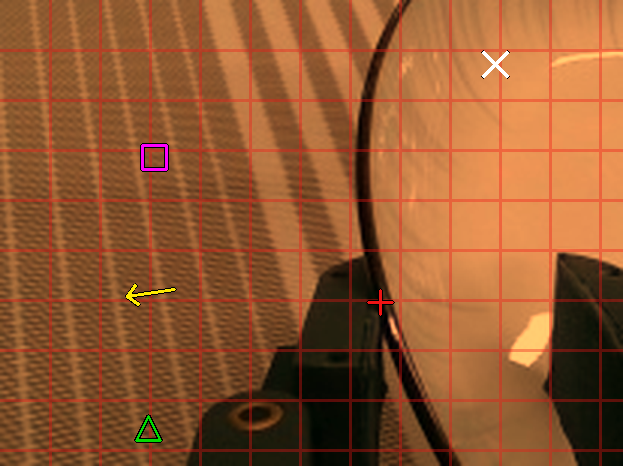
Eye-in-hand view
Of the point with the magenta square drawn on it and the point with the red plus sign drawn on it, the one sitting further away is the point with the magenta square drawn on it.
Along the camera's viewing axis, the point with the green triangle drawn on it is 18.0 centimetres out.
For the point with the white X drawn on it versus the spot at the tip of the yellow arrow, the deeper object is the spot at the tip of the yellow arrow.
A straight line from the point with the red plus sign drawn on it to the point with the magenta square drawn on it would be 16.2 centimetres long.
